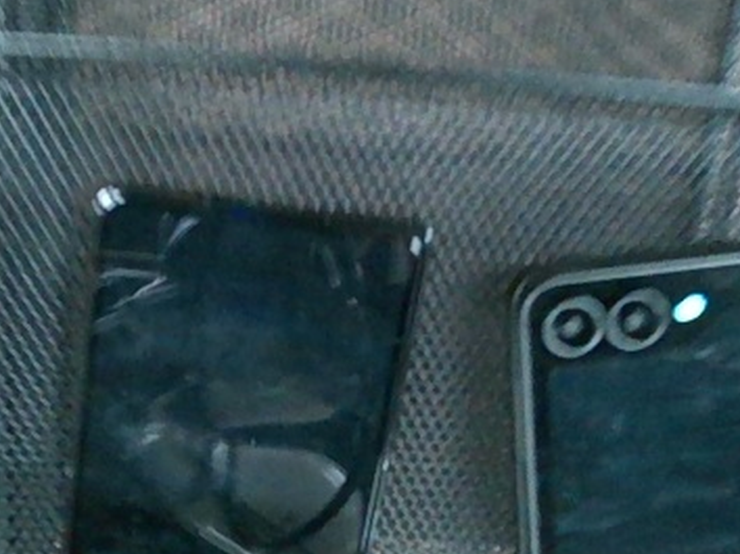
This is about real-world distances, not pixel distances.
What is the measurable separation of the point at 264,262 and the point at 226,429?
3.9 cm

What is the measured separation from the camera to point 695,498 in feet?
0.623

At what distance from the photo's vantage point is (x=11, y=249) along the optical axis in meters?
0.175

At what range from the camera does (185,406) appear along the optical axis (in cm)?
17.4

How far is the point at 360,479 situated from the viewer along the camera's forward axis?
0.604 ft

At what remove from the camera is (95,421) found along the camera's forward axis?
6.86 inches

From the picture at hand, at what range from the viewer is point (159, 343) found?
0.172m

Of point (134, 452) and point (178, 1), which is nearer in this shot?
point (134, 452)

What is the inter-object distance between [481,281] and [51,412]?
12.3cm

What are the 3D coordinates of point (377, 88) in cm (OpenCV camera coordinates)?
(0.1, -3.8, 16.8)

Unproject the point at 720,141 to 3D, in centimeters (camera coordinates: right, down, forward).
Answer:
(7.2, -2.8, 18.0)

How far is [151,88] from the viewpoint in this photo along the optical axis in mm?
161

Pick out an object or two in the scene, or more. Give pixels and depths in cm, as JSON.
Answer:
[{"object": "squarish black phone", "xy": [695, 429], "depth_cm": 18.6}]

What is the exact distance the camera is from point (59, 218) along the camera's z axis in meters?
0.172

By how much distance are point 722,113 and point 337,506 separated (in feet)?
0.386

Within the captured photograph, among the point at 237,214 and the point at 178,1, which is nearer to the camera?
the point at 237,214

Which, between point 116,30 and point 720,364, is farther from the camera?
point 116,30

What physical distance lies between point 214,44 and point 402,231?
14.6 centimetres
